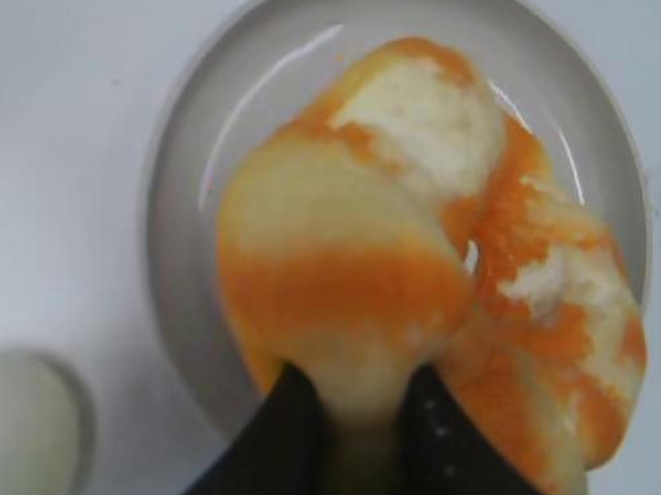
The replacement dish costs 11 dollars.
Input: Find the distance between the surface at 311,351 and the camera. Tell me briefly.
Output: Maybe 0.102 m.
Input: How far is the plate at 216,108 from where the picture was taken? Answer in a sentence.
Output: It's about 0.249 m away.
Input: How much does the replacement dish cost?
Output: The replacement dish costs 11 dollars.
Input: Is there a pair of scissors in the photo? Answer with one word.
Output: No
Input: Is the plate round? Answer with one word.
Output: Yes
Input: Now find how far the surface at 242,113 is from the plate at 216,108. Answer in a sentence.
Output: I get 0.011 m.
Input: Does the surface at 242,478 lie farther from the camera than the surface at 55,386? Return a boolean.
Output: False
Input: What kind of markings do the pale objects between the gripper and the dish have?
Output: They have uneven orange patches and bands over a pale cream colour.
